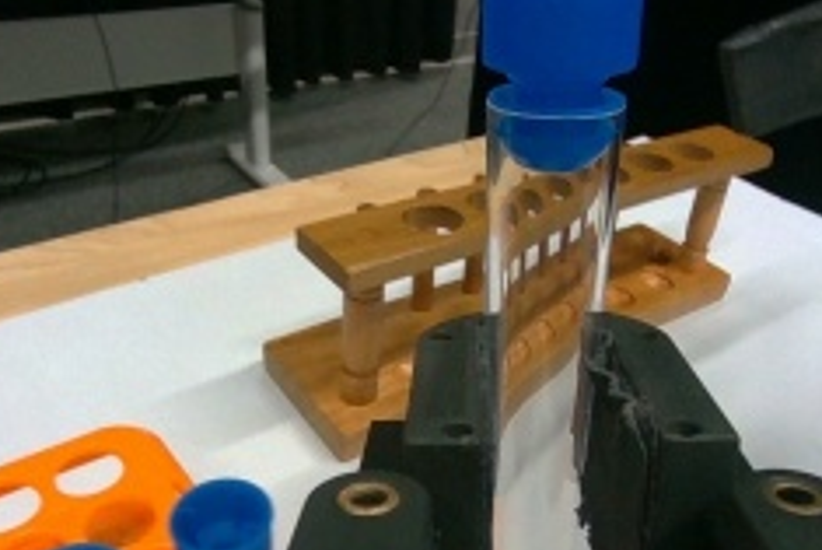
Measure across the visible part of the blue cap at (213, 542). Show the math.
Physical span ~ 1.5 cm
Edge pixels: (176, 542), (271, 542)
Span in the image = 271 - 176 = 95 px
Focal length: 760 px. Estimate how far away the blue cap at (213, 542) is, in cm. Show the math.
Distance from the camera = focal length * physical span / span in the image = 760 * 1.5 / 95 = 12.0 cm
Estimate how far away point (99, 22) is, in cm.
150.0
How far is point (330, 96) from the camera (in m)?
2.373
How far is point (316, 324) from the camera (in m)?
0.336
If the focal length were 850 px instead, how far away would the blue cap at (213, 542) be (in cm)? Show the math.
Distance from the camera = focal length * physical span / span in the image = 850 * 1.5 / 95 = 13.4 cm
